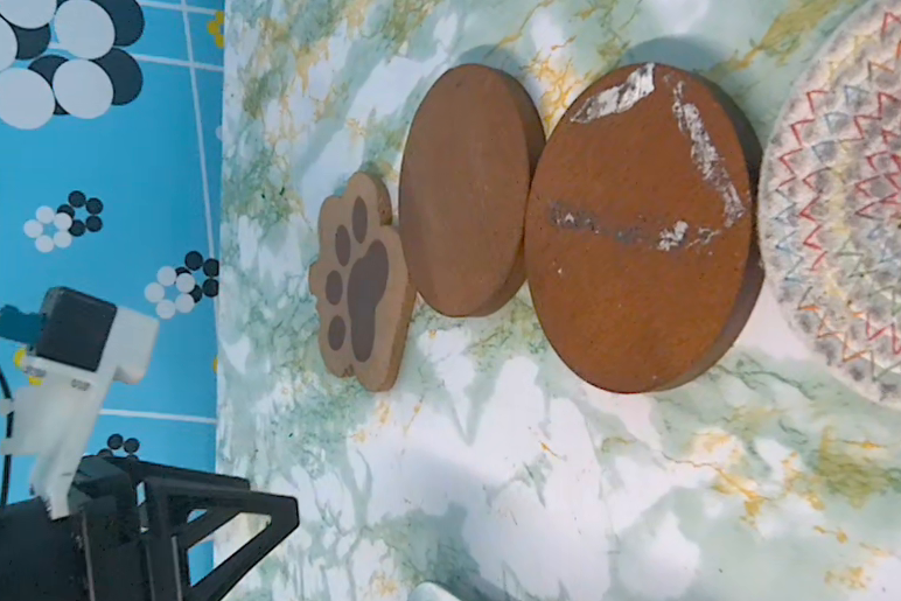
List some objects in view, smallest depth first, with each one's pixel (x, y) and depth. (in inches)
- round brown coaster: [642, 264], 10.7 in
- round brown coaster: [475, 140], 13.6 in
- paw-shaped coaster: [362, 286], 17.7 in

